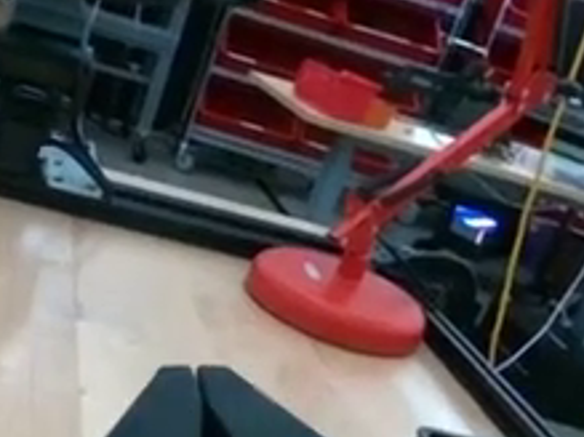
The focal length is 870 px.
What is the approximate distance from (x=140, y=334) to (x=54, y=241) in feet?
0.48

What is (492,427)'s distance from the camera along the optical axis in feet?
2.06

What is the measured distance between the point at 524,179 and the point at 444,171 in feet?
6.87

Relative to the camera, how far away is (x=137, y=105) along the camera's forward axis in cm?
461.6

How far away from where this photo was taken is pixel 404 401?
61.6cm

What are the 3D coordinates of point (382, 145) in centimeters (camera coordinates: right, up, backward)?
(25.1, 21.8, -271.8)

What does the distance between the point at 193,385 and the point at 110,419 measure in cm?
36.7

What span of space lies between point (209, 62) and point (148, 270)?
383.5 cm

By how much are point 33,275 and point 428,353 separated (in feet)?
1.08

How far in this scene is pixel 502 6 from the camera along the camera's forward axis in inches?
189.89

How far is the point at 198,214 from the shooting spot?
81.7 centimetres

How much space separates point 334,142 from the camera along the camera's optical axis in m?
3.03

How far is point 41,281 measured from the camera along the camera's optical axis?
58.0 centimetres

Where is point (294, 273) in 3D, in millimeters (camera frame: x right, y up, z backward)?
(-2, -45, -715)

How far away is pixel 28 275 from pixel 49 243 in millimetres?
73

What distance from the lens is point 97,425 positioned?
0.43 meters

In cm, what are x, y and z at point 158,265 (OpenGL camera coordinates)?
(-11.2, -3.8, -70.3)

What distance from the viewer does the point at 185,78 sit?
457.5 cm
